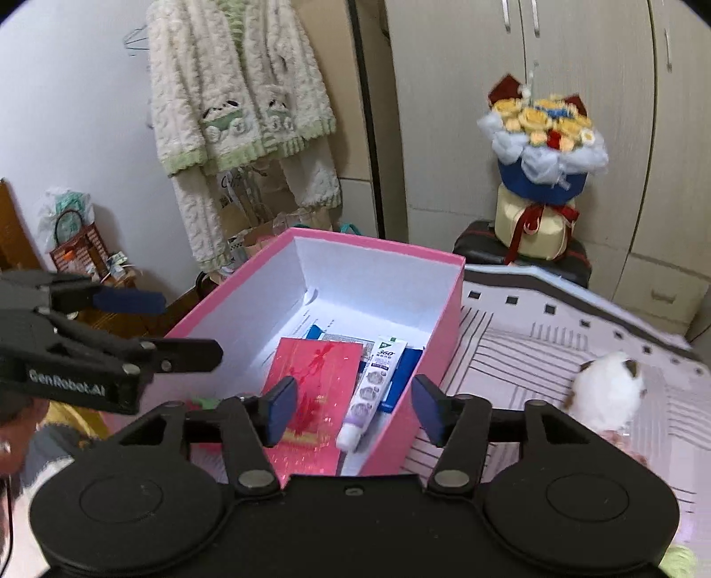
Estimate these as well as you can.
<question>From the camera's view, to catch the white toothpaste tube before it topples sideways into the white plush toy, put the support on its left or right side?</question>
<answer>right</answer>
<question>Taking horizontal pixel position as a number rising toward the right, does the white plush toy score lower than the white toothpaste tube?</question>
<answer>no</answer>
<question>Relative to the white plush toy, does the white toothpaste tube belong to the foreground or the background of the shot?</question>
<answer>the background</answer>
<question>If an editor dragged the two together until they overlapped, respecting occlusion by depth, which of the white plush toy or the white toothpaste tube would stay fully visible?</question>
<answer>the white plush toy</answer>
